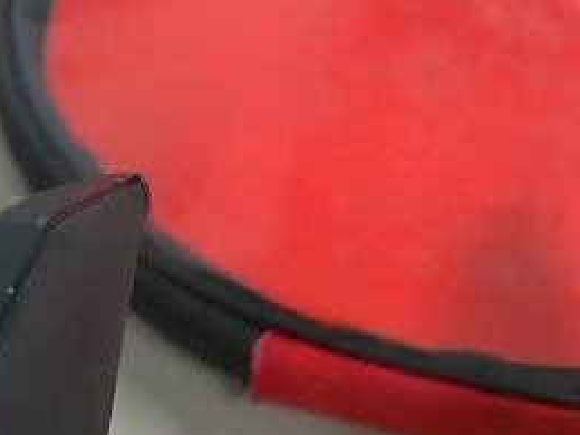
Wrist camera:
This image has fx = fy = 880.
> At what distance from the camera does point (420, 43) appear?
Somewhere near 17.3 cm.
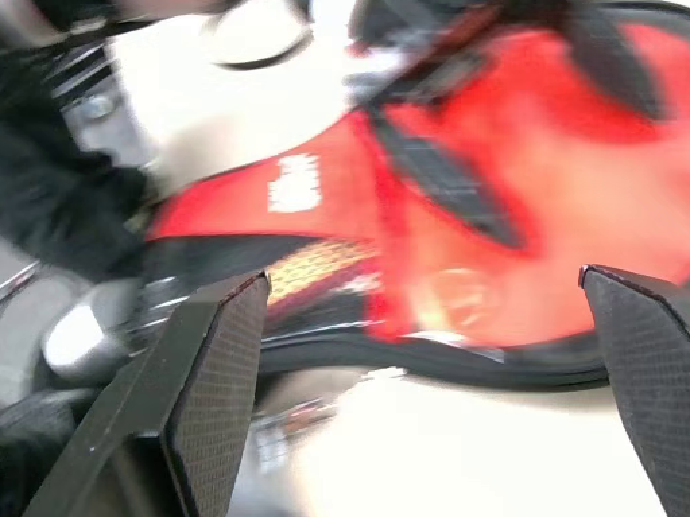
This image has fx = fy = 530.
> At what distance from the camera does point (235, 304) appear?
Somewhere near 8.5 cm.
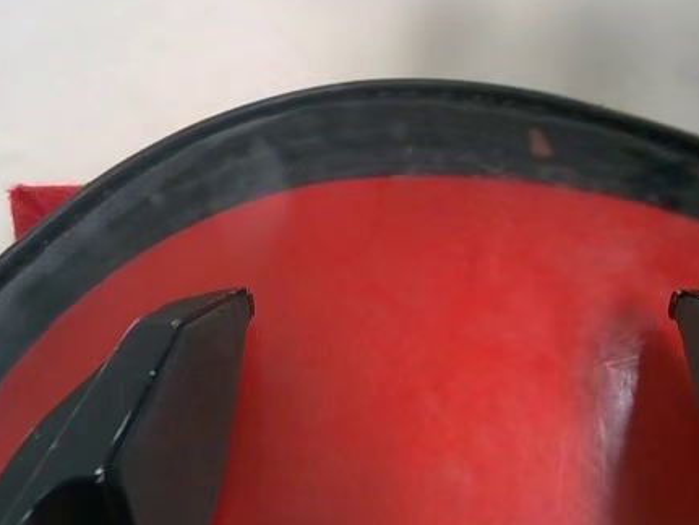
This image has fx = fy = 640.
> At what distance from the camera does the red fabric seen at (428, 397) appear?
Somewhere near 10.2 cm.
